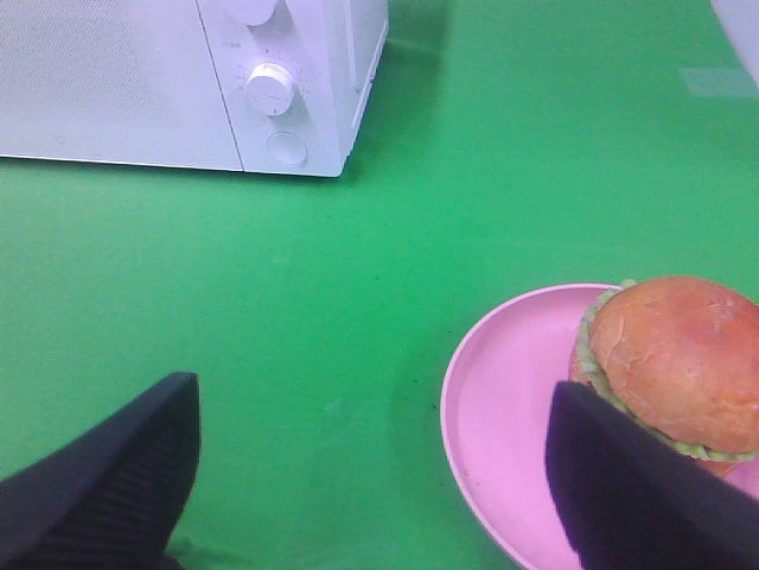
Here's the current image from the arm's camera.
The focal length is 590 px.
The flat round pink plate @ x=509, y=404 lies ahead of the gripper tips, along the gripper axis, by 22.0 cm.
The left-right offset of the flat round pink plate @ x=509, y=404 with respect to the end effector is 8.7 cm right.
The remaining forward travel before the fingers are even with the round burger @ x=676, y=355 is 14.4 cm.
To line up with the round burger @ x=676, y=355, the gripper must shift right.
